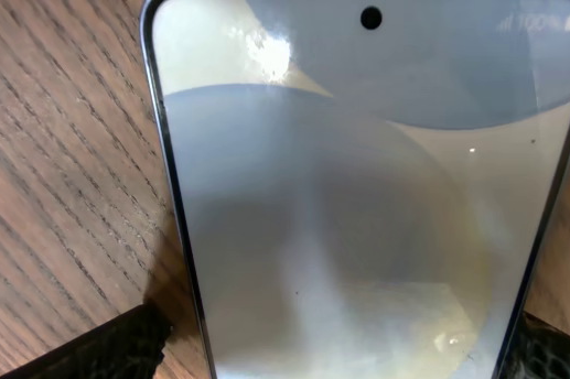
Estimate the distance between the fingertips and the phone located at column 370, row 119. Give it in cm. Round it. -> The phone located at column 370, row 119 is 6 cm away.
